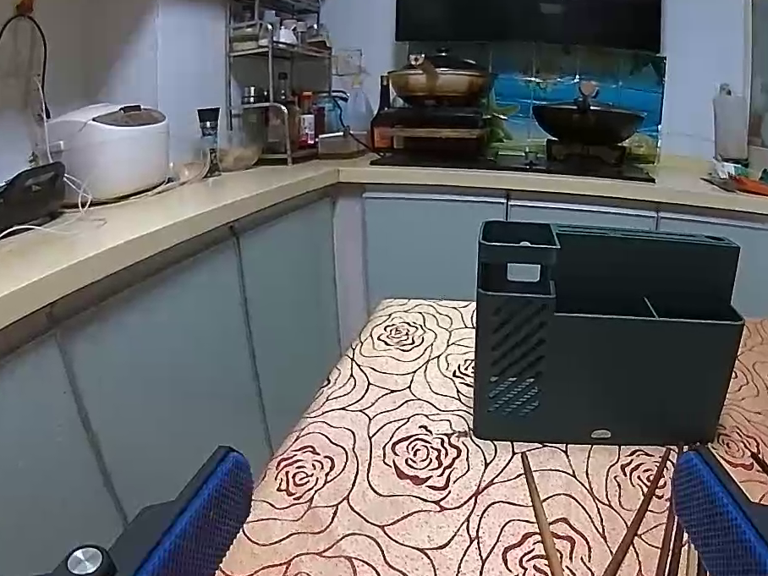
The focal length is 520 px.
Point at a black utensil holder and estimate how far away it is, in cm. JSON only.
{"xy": [607, 337], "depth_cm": 37.1}
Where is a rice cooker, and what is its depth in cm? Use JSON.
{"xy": [113, 150], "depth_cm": 86.4}
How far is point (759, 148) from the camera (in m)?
1.38
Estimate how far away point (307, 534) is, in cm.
30.8
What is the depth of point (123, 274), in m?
0.61
